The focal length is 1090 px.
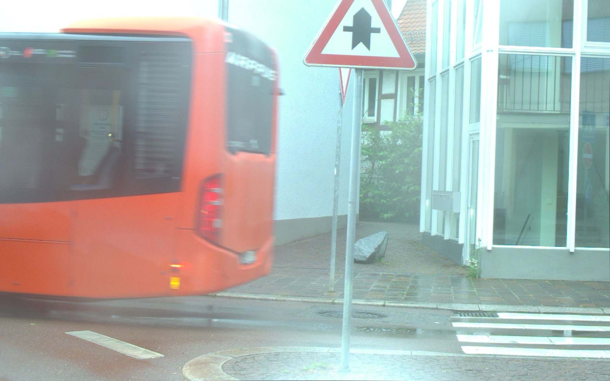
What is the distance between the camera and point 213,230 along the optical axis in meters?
10.2

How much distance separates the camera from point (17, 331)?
10205mm

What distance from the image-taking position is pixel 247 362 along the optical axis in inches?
337

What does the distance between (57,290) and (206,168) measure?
1878 millimetres

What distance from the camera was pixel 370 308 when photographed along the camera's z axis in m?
13.2

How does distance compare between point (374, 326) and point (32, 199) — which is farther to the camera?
point (374, 326)

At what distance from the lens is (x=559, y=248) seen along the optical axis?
17.6 metres

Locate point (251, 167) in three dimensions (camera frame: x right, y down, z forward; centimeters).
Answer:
(-48, -18, 1015)

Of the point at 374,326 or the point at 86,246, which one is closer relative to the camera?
the point at 86,246

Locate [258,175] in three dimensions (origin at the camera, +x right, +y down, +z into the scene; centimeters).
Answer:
(-42, -11, 1032)

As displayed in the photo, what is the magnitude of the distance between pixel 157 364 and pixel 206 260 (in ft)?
5.99

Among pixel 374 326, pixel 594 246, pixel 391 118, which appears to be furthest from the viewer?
pixel 391 118

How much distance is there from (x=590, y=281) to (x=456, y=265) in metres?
2.45

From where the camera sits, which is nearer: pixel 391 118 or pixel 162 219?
pixel 162 219

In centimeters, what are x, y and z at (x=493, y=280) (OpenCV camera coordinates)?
(281, 137, 1611)

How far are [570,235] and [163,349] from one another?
11.2 meters

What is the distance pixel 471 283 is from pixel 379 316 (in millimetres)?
4879

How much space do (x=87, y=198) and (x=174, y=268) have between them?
109 cm

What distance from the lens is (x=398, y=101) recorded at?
2906 cm

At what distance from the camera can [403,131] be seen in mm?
27130

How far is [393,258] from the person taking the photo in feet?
58.1

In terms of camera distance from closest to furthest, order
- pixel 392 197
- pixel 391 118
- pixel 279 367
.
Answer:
pixel 279 367 → pixel 392 197 → pixel 391 118

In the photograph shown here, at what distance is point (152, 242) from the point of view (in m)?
10.3
